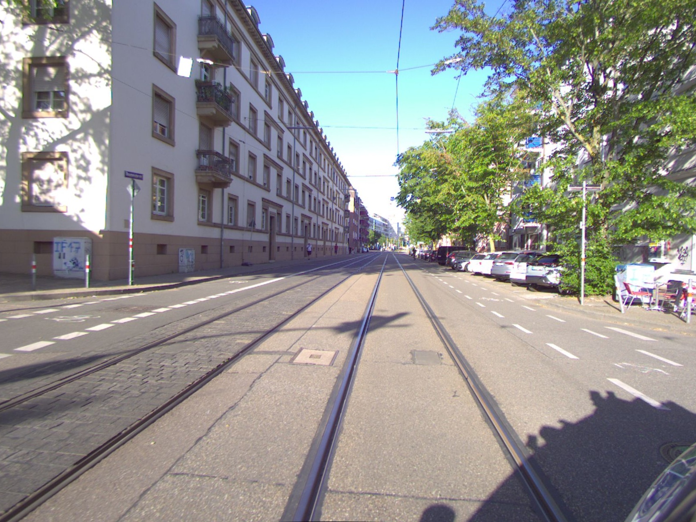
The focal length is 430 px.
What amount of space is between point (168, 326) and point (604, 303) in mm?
11588

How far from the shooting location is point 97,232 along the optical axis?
14.6 meters

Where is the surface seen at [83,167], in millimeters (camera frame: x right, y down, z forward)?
(-9125, -3113, 14542)

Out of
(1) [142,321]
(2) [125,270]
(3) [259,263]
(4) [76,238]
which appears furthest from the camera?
(3) [259,263]

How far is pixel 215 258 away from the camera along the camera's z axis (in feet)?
77.6

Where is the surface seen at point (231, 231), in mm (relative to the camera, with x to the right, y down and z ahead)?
(-7077, -1748, 25877)

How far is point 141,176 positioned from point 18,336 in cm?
1109

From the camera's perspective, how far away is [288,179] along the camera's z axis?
40.5 metres

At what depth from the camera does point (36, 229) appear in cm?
1475

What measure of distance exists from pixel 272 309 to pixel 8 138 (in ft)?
41.1

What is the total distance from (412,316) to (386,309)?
3.13ft

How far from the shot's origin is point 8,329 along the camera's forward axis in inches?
273

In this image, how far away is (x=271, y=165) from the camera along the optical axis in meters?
34.2

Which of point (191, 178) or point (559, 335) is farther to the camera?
point (191, 178)

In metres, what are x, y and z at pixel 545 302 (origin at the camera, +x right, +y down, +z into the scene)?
(6.15, 1.23, 13.75)

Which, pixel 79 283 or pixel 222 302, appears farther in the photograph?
pixel 79 283

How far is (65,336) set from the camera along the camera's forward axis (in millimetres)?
6527

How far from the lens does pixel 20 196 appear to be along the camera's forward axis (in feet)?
48.7

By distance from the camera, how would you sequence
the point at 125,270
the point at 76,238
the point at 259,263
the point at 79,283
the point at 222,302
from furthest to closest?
1. the point at 259,263
2. the point at 125,270
3. the point at 76,238
4. the point at 79,283
5. the point at 222,302

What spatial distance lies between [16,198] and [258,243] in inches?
679

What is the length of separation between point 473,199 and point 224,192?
644 inches

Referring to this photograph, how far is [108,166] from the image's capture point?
47.5 ft
